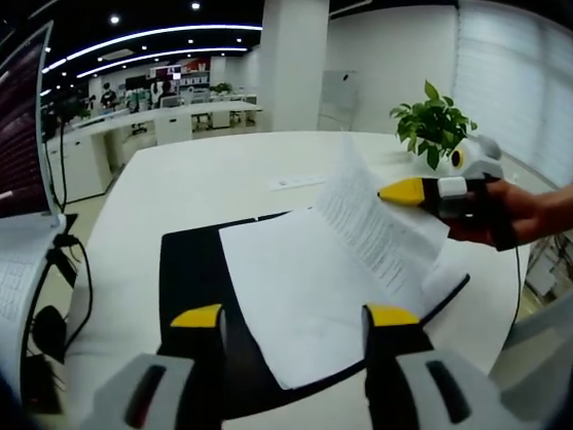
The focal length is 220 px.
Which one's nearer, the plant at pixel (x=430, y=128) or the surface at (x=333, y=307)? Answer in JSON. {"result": "surface at (x=333, y=307)"}
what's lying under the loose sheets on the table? A flat black folder or mat is under the sheets.
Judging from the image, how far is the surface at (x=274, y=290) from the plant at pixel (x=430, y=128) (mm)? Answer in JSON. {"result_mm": 846}
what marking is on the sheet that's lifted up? It has lines of dark printed text on it.
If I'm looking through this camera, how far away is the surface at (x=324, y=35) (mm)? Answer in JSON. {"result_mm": 2220}
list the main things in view papers, black folder or mat, leafy plant, yellow-tipped grippers, hand, laptop, white table
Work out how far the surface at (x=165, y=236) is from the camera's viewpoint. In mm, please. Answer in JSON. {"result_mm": 359}
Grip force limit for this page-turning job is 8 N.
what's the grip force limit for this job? The grip force limit is 8 N.
